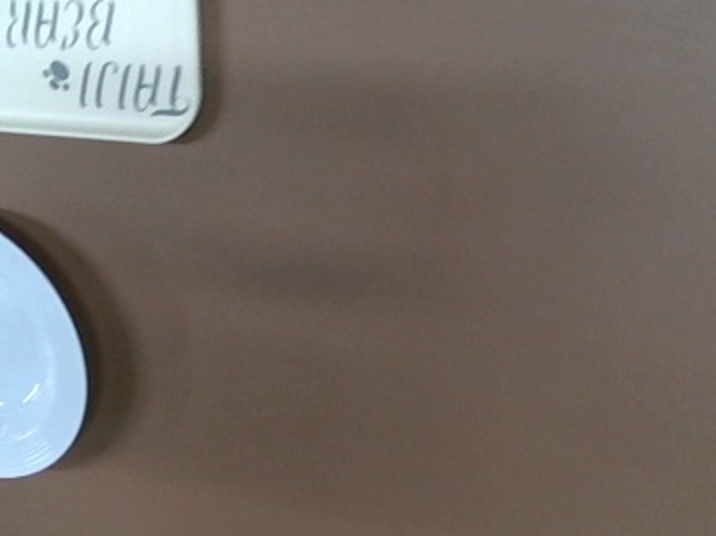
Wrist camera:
Check: the point at <449, 179> nearer than 30 inches to camera?
Answer:
Yes.
Work out how far the point at <199, 169> is from the camera's viewpoint.
Answer:
19.7 inches.
What's the distance to the point at <117, 397> from the camera position?
Answer:
22.7 inches.
how far between the point at <21, 111> and the point at <199, 169>
Answer:
5.4 inches.
Compute the depth of the point at <21, 111> in camera coordinates.
Answer:
20.6 inches.
Tell me the distance from the viewpoint to the point at <17, 325>.
Answer:
22.1 inches.
How distant is the point at <449, 179> from the point at <243, 397>?
Answer:
8.5 inches.
What's the depth to the point at <25, 429>?
Answer:
22.8 inches.
